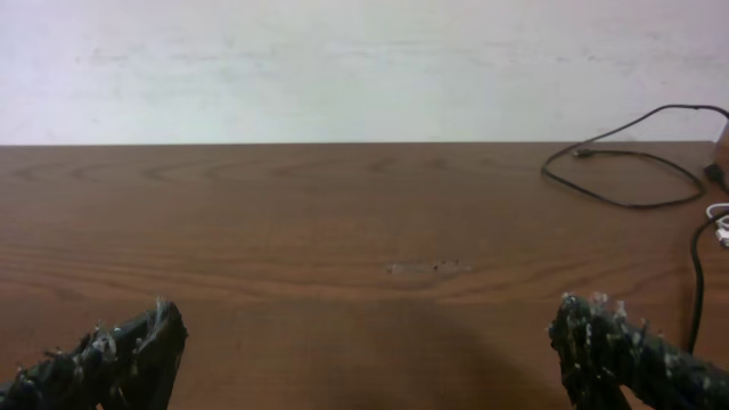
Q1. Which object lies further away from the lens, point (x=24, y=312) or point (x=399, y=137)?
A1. point (x=399, y=137)

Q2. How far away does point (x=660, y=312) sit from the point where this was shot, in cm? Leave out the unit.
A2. 30.6

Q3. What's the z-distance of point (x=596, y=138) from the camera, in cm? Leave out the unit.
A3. 60.6

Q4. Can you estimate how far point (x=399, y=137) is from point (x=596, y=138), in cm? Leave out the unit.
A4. 32.5

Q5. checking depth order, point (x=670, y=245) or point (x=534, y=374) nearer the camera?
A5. point (x=534, y=374)

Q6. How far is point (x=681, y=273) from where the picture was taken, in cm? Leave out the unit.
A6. 34.4

